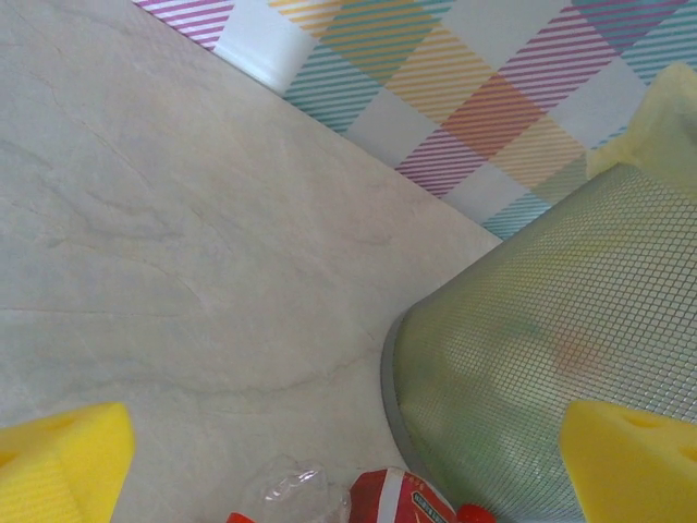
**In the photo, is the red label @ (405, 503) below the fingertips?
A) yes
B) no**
A

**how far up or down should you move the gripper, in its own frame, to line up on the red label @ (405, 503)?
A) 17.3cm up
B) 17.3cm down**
B

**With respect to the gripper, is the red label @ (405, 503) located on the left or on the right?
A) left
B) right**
B

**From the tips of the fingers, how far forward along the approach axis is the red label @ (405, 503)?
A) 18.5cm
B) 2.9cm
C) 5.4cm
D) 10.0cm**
D

